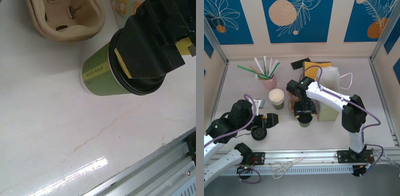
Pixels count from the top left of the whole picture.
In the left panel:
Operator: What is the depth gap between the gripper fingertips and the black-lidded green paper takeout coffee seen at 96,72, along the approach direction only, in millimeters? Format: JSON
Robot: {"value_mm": 199}
